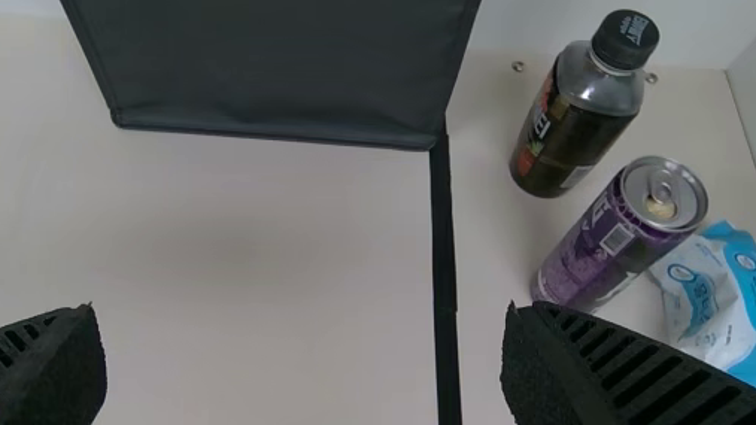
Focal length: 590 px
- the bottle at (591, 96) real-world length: 16.2 cm
